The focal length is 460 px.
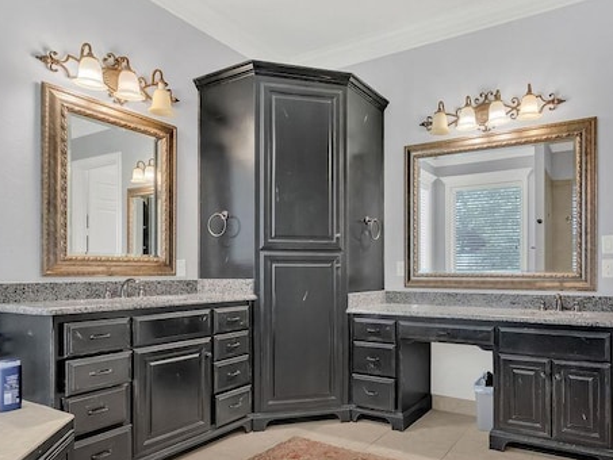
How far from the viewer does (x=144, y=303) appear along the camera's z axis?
259cm

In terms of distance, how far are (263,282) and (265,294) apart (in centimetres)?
9

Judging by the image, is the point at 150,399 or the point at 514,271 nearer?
the point at 150,399

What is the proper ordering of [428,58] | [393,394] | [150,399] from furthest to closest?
[428,58], [393,394], [150,399]

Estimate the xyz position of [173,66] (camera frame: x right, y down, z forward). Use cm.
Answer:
(-93, -116, 348)

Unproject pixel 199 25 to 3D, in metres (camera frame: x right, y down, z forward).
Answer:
(-0.79, -1.53, 3.65)

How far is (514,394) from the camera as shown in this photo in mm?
2617

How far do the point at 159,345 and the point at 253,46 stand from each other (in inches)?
106

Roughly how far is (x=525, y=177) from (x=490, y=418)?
67.0 inches

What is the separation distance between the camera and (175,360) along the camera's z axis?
270 centimetres

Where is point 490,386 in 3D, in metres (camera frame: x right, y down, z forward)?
(1.25, 1.06, 2.99)

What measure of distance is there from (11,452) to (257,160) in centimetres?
217

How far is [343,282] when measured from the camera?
335 cm

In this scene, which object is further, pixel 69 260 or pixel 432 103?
pixel 432 103

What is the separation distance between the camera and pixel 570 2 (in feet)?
10.1

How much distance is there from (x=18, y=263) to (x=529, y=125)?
328 cm

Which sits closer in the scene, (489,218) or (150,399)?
(150,399)

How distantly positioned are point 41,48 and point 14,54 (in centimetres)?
17

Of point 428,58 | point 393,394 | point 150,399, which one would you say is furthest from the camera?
point 428,58

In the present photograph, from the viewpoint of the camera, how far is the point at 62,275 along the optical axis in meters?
2.76

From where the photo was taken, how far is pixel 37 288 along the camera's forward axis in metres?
2.64

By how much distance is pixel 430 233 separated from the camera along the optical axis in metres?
3.59

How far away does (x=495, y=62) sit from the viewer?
3351mm
